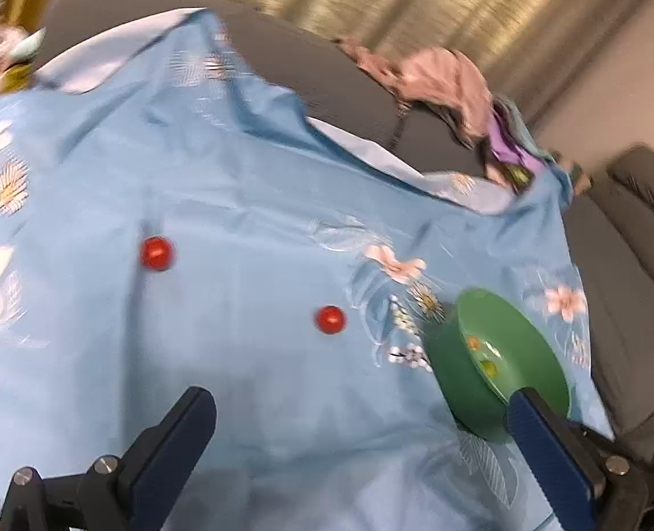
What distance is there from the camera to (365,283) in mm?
414

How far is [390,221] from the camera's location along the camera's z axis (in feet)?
1.96

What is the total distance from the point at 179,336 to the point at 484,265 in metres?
0.66

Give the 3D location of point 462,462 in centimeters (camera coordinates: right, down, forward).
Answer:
(13.4, 19.9, 29.5)

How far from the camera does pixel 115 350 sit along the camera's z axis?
20.5cm

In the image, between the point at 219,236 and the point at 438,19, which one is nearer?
the point at 219,236

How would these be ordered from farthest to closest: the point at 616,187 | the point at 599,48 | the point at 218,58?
the point at 599,48 > the point at 616,187 > the point at 218,58

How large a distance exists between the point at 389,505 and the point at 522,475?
20.9cm

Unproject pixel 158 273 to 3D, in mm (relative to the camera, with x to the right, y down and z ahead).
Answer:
(-155, 5, 296)

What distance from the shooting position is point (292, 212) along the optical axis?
434 millimetres

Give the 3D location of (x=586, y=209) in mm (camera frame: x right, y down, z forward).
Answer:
(808, -196, 874)

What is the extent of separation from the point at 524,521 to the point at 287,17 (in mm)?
1221

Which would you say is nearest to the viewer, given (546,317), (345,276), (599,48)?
(345,276)

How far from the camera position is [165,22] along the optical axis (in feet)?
1.38

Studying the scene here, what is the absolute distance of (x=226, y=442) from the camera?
0.22 metres

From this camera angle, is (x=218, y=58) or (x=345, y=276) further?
(x=218, y=58)

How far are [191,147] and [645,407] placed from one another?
44.69 inches

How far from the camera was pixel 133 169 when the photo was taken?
360mm

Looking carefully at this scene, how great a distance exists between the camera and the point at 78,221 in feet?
0.85

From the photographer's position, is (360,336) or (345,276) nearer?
(360,336)

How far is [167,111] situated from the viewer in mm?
457

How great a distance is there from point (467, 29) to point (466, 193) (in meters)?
0.74

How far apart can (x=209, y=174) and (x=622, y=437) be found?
109.0cm
